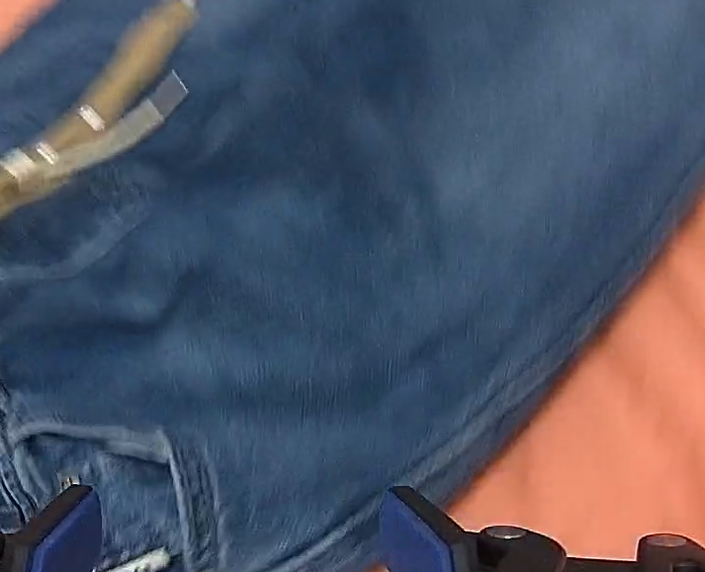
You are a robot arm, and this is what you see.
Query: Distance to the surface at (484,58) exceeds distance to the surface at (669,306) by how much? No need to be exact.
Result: 7 centimetres
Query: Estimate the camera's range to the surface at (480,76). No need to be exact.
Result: 31 centimetres
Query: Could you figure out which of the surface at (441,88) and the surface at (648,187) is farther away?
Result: The surface at (441,88)
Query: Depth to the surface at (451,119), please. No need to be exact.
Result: 30 centimetres
